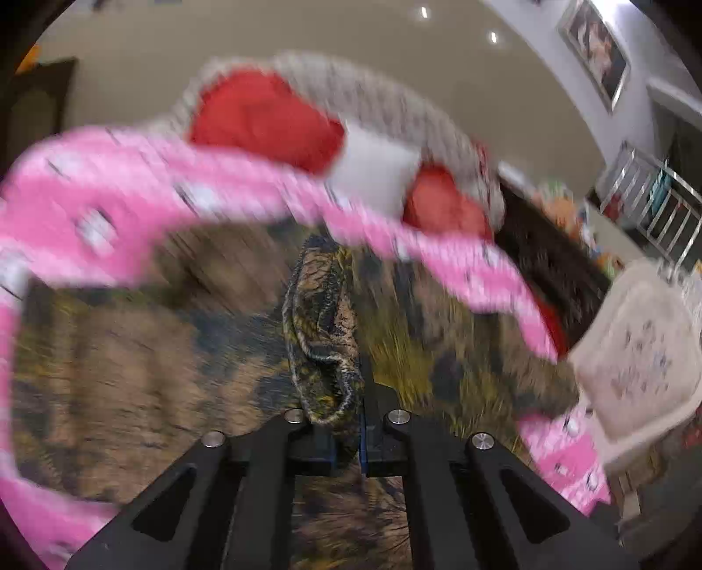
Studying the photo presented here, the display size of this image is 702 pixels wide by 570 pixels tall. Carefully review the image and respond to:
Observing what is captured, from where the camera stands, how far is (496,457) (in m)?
0.056

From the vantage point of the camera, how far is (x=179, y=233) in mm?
173

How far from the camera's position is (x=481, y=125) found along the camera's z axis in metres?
1.032

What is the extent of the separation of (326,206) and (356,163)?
15.36 inches

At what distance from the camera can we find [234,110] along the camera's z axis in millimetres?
515

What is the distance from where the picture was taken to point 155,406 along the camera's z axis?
0.370ft

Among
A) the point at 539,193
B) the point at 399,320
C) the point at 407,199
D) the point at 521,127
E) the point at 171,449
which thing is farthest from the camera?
the point at 539,193

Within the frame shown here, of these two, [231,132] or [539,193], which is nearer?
[231,132]

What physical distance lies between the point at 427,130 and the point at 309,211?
0.740m

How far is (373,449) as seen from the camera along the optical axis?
70 mm

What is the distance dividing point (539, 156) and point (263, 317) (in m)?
1.765

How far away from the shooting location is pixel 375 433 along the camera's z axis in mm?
76

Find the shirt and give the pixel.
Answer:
[322,346]

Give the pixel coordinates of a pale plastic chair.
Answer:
(640, 350)

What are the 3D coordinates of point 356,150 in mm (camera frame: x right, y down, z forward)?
(13, -391, 661)

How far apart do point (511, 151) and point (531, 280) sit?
74.0 centimetres

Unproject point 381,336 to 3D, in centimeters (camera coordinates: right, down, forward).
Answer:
(2.7, 3.8, 23.9)

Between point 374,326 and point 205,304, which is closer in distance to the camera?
point 205,304

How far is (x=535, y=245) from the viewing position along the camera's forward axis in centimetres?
104.4
